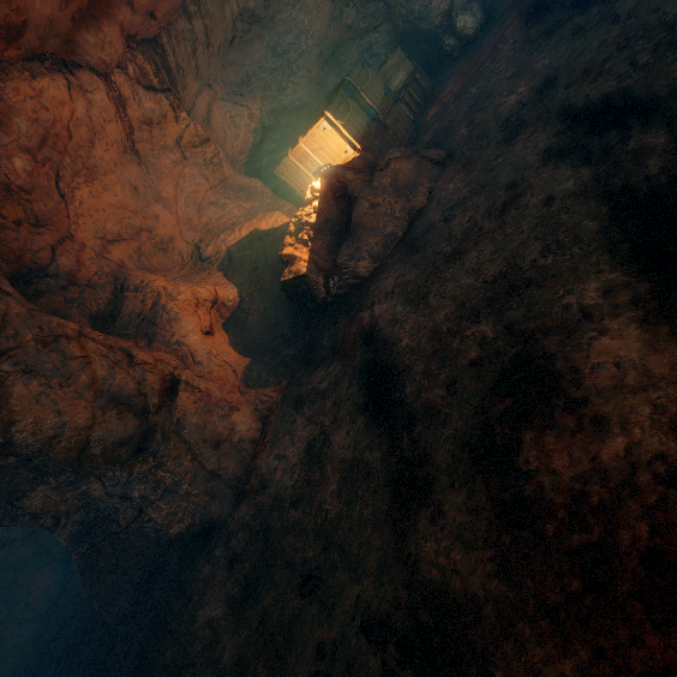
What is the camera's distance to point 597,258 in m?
2.96

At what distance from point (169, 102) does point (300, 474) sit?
754cm

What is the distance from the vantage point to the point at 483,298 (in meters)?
3.61

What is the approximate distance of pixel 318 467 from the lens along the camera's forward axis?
165 inches

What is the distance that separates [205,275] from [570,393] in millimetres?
7058

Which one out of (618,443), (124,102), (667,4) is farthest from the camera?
(124,102)

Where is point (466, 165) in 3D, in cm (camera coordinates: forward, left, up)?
(574, -187, 255)

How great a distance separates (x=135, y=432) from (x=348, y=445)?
109 inches

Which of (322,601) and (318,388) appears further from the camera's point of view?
(318,388)

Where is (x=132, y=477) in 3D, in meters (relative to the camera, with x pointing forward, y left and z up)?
(5.17, 2.83, -1.90)

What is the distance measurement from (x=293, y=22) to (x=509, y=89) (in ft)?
20.1

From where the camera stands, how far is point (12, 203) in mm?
4827

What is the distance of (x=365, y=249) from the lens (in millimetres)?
5967

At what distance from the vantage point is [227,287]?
7.58m

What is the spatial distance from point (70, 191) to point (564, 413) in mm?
7077

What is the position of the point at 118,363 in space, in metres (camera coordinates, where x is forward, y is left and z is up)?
(4.82, 2.81, -0.32)

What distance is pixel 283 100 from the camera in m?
9.45

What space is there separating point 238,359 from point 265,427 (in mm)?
1610

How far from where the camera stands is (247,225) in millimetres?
8442

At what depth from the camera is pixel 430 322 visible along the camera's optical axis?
159 inches

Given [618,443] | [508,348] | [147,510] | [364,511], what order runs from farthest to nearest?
[147,510], [364,511], [508,348], [618,443]

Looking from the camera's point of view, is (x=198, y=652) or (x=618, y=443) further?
(x=198, y=652)

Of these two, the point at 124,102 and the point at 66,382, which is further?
the point at 124,102
